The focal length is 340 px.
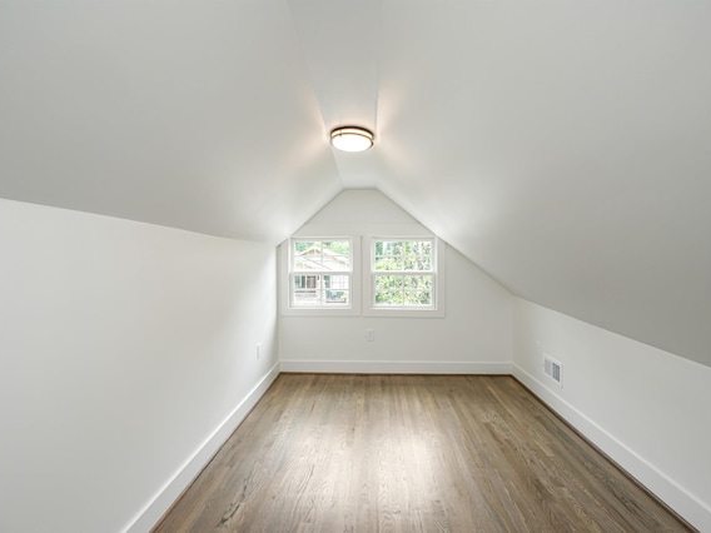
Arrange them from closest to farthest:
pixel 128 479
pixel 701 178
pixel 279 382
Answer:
pixel 701 178 < pixel 128 479 < pixel 279 382

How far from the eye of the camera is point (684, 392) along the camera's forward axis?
5.82 feet

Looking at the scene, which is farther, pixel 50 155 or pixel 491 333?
pixel 491 333

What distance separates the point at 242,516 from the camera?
1.86 metres

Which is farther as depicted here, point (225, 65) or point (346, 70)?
point (346, 70)

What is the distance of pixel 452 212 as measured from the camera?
7.84 ft

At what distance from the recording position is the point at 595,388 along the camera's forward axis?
8.13 ft

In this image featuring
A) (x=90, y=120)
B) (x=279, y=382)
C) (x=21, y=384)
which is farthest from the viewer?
(x=279, y=382)

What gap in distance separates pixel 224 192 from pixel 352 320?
258 centimetres

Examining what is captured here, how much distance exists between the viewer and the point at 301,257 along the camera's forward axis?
13.8 ft

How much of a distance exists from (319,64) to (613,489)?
276 centimetres

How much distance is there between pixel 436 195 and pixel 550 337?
6.17ft

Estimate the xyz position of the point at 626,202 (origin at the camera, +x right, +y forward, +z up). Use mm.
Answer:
(791, 980, 188)

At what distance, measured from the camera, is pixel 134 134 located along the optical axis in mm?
1020

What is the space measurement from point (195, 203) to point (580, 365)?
294cm

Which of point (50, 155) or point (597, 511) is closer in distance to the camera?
point (50, 155)

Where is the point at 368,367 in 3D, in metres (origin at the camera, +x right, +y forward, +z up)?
(0.16, 4.02, -1.18)

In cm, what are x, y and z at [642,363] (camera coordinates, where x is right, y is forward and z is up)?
(174, 203, -59)

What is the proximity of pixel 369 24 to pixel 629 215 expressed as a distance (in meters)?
1.00

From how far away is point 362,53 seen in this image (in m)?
1.24

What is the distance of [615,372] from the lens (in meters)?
2.27

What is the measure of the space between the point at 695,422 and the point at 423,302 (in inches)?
103

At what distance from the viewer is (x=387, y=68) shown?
50.8 inches
